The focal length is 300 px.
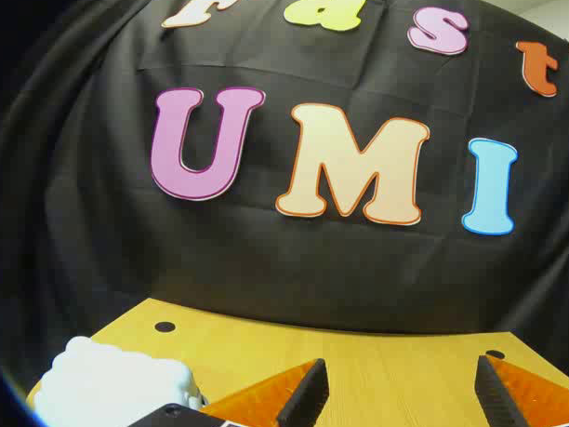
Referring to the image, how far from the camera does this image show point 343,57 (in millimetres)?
636

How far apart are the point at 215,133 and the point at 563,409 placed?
75.4 centimetres

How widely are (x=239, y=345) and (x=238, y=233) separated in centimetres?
28.9

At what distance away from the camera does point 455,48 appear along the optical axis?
1.935ft

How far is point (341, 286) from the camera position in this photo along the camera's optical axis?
2.258ft

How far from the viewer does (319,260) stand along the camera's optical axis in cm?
68.8

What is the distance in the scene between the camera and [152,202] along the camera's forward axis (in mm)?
738

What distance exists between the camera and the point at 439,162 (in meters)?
0.635

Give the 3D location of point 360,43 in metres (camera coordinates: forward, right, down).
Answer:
(0.628, 0.140, -0.491)

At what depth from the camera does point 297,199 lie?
67.6 cm

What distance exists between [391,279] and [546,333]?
58.4cm

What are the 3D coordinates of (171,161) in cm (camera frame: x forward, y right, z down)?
(70.7, -29.5, -14.5)

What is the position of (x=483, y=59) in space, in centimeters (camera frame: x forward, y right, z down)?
(59.6, 49.4, -52.3)

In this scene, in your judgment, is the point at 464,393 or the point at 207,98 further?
the point at 207,98

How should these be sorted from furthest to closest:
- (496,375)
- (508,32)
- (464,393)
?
(508,32) > (464,393) > (496,375)

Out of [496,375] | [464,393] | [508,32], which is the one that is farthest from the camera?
[508,32]

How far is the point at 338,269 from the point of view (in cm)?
68.4

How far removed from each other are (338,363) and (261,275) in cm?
29.2

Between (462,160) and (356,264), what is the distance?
1.298 ft

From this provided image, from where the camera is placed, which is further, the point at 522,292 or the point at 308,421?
the point at 522,292

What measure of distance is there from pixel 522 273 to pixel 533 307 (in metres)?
0.154

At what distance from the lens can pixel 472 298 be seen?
2.089 ft

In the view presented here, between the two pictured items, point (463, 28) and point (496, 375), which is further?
point (463, 28)
